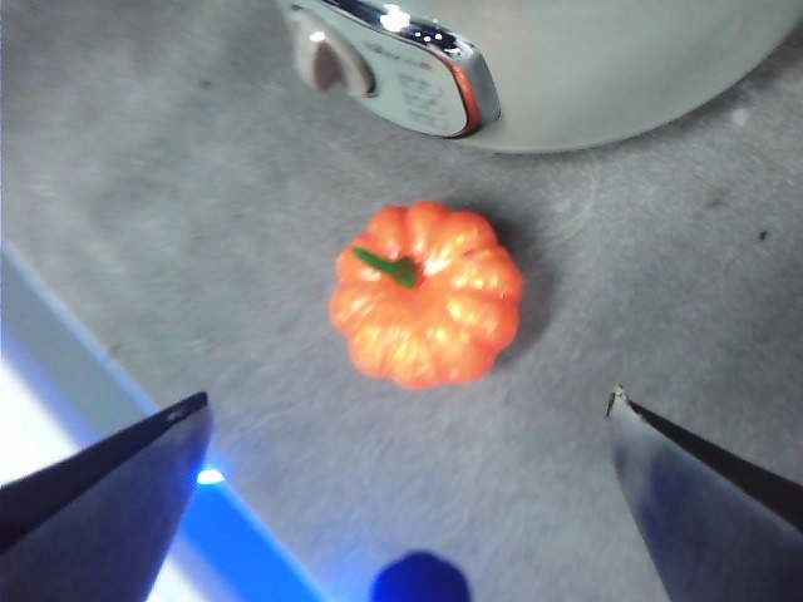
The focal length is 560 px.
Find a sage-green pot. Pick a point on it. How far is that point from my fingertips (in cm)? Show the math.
Where the fingertips would meet: pixel (410, 408), depth ~ 13.4 cm
Sage-green pot: pixel (627, 64), depth ~ 18.7 cm
Forward = object depth - fingertip depth = 18.7 - 13.4 = 5.3 cm
Right of the fingertips ~ 7.1 cm
Down from the fingertips ~ -10.3 cm
Straight-line distance = sqrt(forward**2 + right**2 + down**2) = sqrt(5.3**2 + 7.1**2 + (-10.3)**2) = 13.6 cm
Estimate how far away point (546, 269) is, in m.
0.271
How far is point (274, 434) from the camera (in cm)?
28.7
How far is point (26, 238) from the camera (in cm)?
33.6
